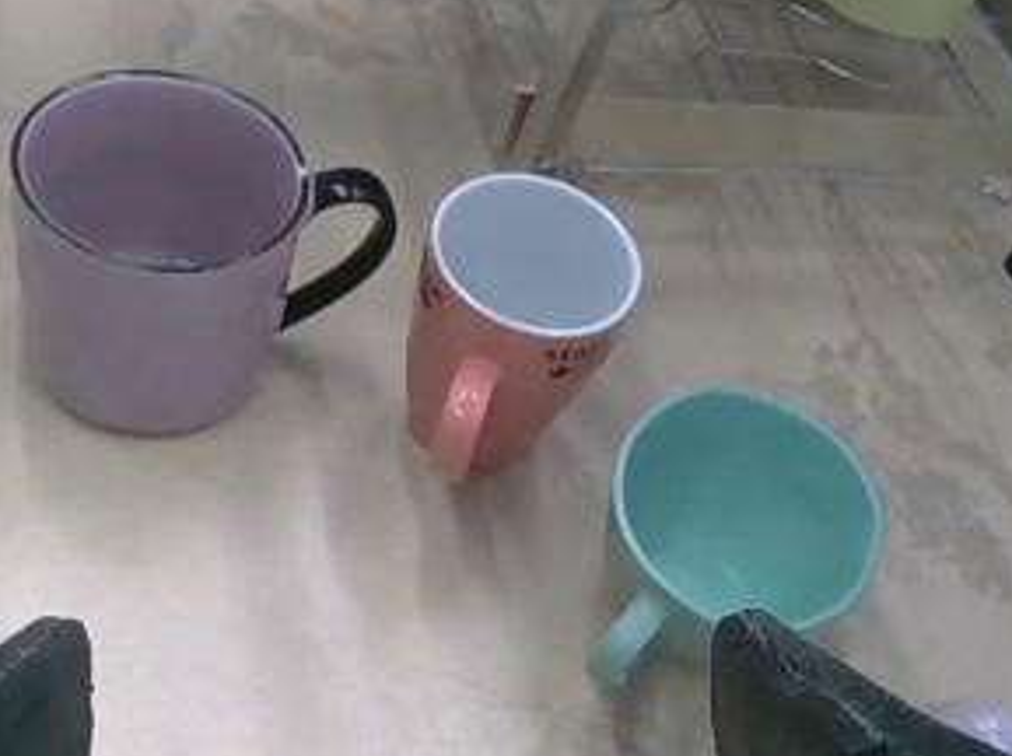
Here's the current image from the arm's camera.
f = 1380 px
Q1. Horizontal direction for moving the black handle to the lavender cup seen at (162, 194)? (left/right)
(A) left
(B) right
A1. (A)

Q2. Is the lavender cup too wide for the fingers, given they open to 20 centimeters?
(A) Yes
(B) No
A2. (B)

